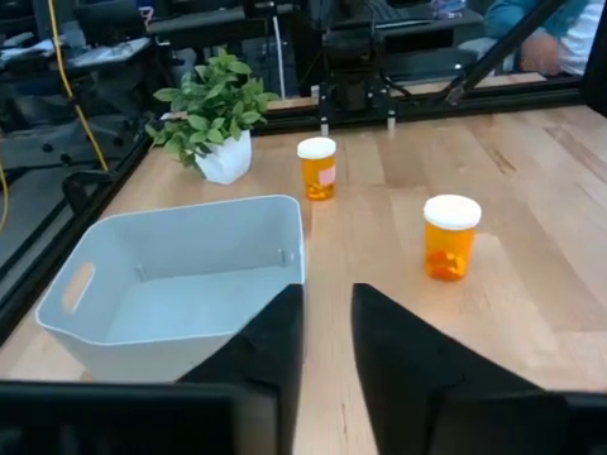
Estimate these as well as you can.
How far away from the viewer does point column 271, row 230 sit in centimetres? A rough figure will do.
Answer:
39
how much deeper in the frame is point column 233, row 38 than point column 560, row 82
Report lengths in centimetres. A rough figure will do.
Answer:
27
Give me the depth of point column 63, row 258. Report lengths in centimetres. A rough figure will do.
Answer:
45
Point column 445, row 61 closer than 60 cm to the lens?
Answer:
no
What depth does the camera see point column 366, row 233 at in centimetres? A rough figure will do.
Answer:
44
